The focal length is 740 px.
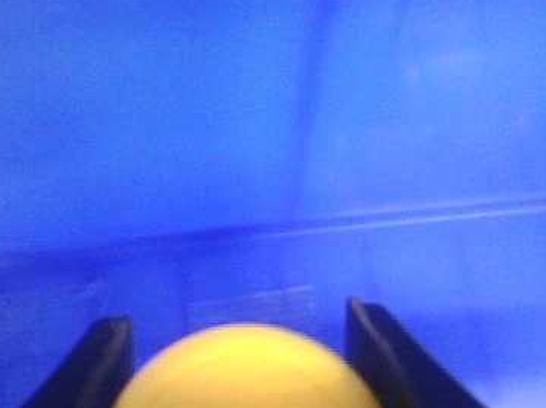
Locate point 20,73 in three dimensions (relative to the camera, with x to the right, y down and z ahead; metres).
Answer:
(-0.035, -0.018, 0.102)

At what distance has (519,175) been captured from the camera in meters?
0.180

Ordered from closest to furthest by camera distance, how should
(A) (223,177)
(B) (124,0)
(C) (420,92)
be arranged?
1. (B) (124,0)
2. (C) (420,92)
3. (A) (223,177)

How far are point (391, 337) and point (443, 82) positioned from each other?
0.043 meters

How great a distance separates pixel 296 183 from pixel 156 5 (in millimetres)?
77

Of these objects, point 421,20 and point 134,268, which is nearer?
point 421,20

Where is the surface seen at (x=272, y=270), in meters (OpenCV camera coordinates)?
(0.000, 0.016, 0.178)

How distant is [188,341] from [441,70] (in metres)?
0.058

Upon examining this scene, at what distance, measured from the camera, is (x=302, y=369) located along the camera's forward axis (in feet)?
0.296

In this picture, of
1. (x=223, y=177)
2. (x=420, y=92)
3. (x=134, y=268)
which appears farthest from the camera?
(x=134, y=268)

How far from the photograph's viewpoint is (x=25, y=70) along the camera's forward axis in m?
0.101

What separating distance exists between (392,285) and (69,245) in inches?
3.05

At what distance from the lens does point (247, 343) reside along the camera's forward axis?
92mm

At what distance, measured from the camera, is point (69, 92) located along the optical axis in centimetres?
10.8

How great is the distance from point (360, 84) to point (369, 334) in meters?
0.039

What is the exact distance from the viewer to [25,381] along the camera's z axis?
0.561 feet

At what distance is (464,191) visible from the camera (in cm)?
18.4

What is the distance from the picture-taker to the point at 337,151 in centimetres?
14.5

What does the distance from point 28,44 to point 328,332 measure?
0.338 ft

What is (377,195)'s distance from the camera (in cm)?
17.9

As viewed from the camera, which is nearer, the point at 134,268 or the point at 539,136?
the point at 539,136

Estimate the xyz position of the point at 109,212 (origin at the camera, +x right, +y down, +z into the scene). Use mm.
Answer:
(-36, 2, 161)

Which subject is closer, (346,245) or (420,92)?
(420,92)
